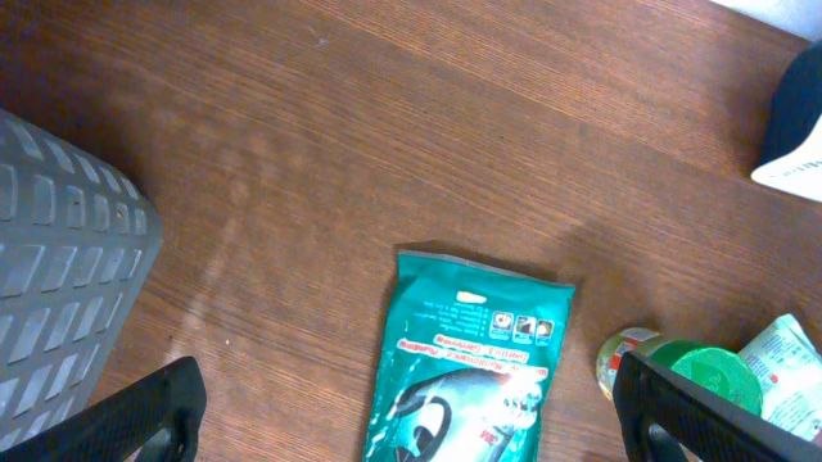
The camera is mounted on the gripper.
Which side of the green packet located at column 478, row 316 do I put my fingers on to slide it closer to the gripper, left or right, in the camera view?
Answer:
right
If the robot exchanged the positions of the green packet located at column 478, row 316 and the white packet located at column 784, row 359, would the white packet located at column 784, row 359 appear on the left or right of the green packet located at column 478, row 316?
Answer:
left
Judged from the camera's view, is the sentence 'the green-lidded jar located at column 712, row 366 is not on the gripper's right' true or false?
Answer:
false
